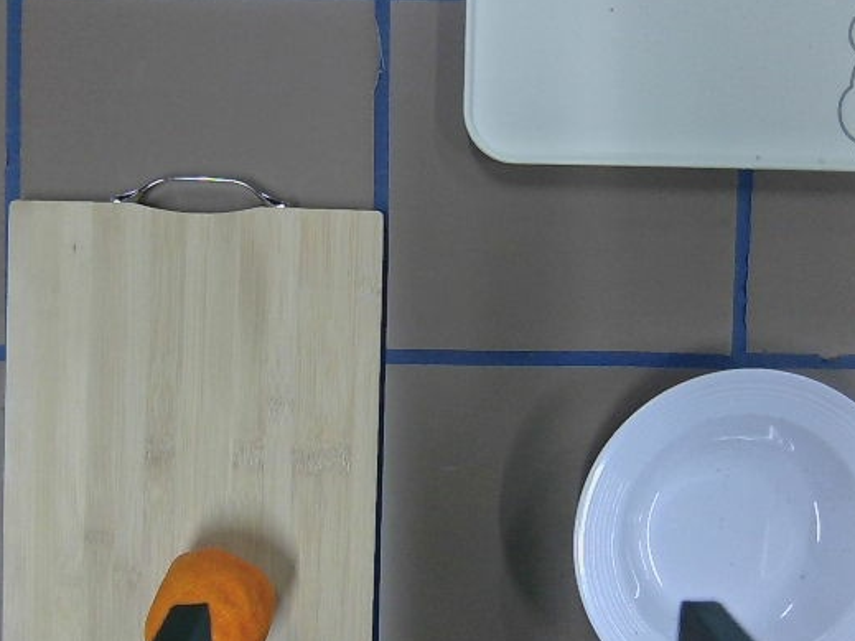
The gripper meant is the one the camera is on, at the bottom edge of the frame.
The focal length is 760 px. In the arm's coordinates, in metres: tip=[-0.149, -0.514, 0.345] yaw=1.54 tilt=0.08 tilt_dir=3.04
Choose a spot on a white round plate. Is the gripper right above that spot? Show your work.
White round plate: at (745, 493)
Going straight down, the gripper lands at: (394, 419)
Error right in the image ≈ 0.234 m
Error up in the image ≈ -0.052 m
Image right, in the arm's axes = (cos(yaw), sin(yaw)) = (cos(1.54), sin(1.54)) = (0.031, 1.000)
Image up, in the arm's axes = (-sin(yaw), cos(yaw)) = (-1.000, 0.031)
Move = error right * image right + error up * image up = 0.234 * (0.031, 1.000) + (-0.052) * (-1.000, 0.031) = (0.059, 0.232) m
Goal = tip + move = (-0.149, -0.514) + (0.059, 0.232) = (-0.090, -0.282) m
Length of the move = sqrt(0.059^2 + 0.232^2) = 0.239 m
Lined up (within 0.02 m)? 0.239 >= 0.02, so no
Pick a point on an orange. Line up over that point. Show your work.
Orange: at (214, 577)
Going straight down, the gripper lands at: (394, 419)
Error right in the image ≈ -0.109 m
Error up in the image ≈ -0.086 m
Image right, in the arm's axes = (cos(yaw), sin(yaw)) = (cos(1.54), sin(1.54)) = (0.031, 1.000)
Image up, in the arm's axes = (-sin(yaw), cos(yaw)) = (-1.000, 0.031)
Move = error right * image right + error up * image up = -0.109 * (0.031, 1.000) + (-0.086) * (-1.000, 0.031) = (0.083, -0.112) m
Goal = tip + move = (-0.149, -0.514) + (0.083, -0.112) = (-0.066, -0.626) m
Length of the move = sqrt(0.083^2 + (-0.112)^2) = 0.139 m
Lined up before the move (within 0.02 m)? 0.139 >= 0.02, so no
